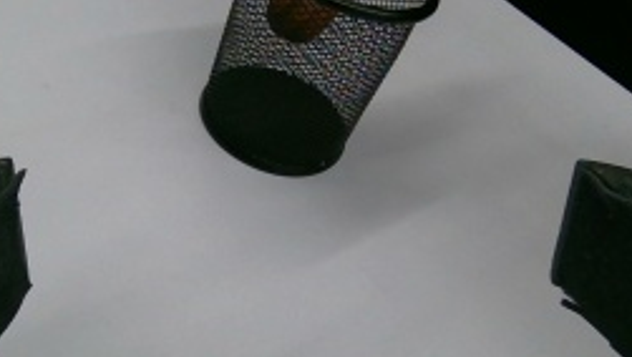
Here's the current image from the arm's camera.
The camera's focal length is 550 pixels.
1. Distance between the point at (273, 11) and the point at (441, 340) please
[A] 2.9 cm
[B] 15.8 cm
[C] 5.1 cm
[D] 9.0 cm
B
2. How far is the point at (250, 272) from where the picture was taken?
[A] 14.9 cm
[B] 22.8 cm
B
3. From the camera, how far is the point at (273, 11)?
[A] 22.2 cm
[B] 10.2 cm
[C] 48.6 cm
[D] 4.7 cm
A
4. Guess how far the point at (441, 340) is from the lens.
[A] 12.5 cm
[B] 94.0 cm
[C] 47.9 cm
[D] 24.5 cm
D
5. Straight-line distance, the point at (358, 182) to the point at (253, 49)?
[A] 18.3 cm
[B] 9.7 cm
B
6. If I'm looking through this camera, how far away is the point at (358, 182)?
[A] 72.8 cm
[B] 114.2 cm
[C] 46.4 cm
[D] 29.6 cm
D
